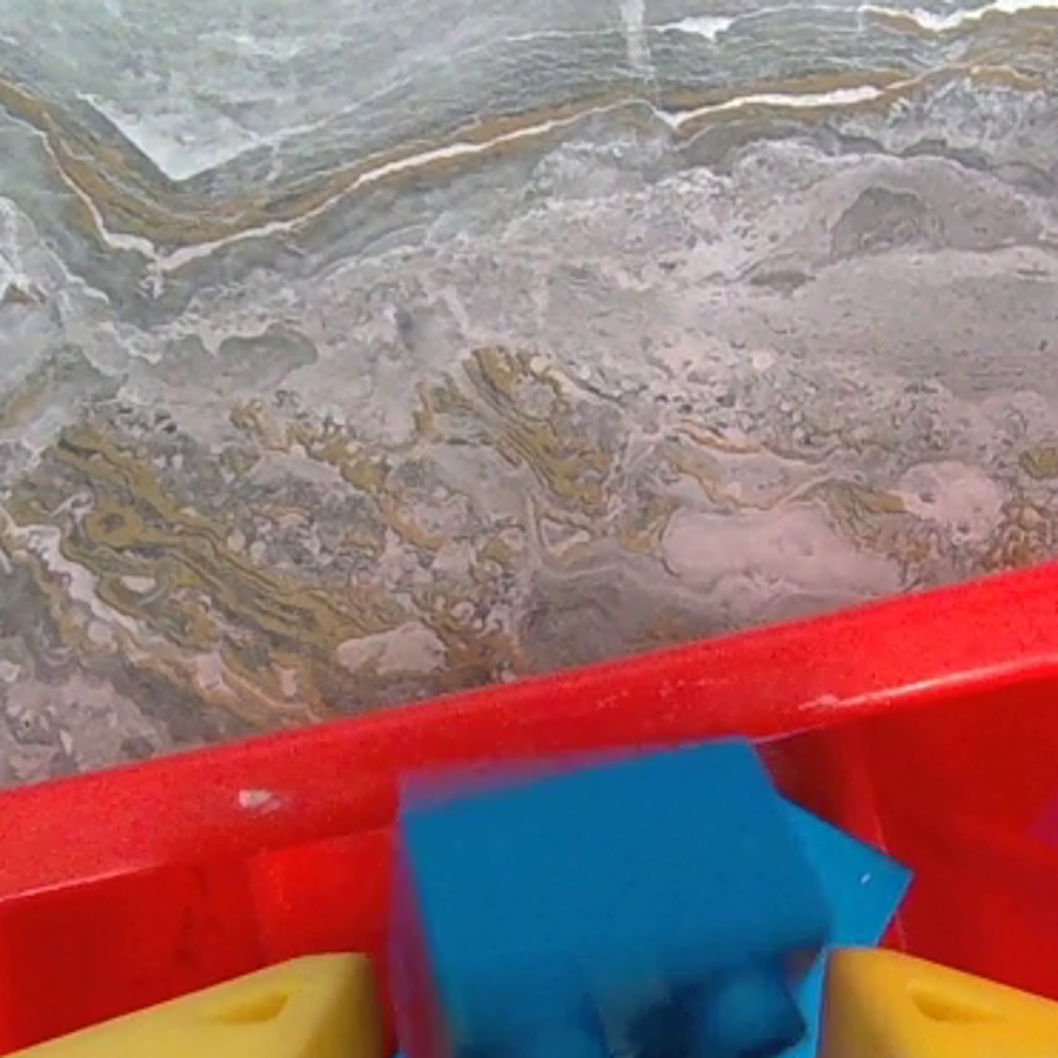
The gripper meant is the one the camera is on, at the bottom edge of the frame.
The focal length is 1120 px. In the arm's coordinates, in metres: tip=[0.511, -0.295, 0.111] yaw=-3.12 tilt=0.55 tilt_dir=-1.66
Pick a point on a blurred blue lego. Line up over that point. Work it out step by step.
Blurred blue lego: at (594, 939)
Spot straight below the gripper: (594, 1015)
Offset right in the picture: about -0.002 m
Offset up in the picture: about 0.010 m
Picture right, in the arm's axes = (cos(yaw), sin(yaw)) = (cos(-3.12), sin(-3.12)) = (-1.000, -0.022)
Picture up, in the arm's axes = (-sin(yaw), cos(yaw)) = (0.022, -1.000)
Move = offset right * picture right + offset up * picture up = -0.002 * (-1.000, -0.022) + 0.010 * (0.022, -1.000) = (0.002, -0.010) m
Goal = tip + move = (0.511, -0.295) + (0.002, -0.010) = (0.513, -0.305) m
Length of the move = sqrt(0.002^2 + (-0.010)^2) = 0.010 m
Already lined up (within 0.02 m)? 0.010 < 0.02, so yes
